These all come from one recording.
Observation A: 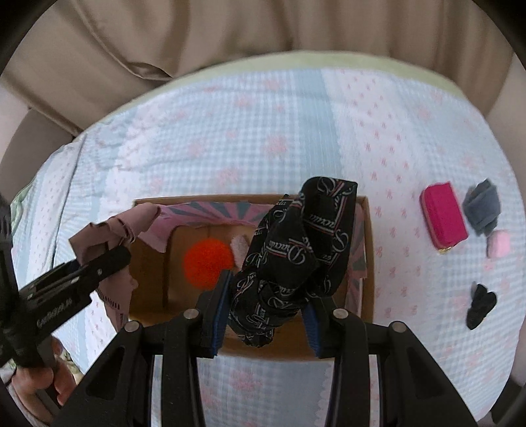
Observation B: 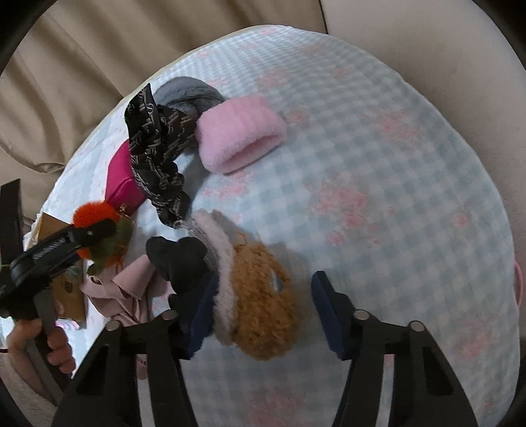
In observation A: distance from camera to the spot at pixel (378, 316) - 22.4 centimetres
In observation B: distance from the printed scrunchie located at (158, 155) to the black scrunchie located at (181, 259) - 8.2 centimetres
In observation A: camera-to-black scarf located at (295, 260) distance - 7.8 centimetres
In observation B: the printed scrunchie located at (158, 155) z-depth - 13.3 centimetres
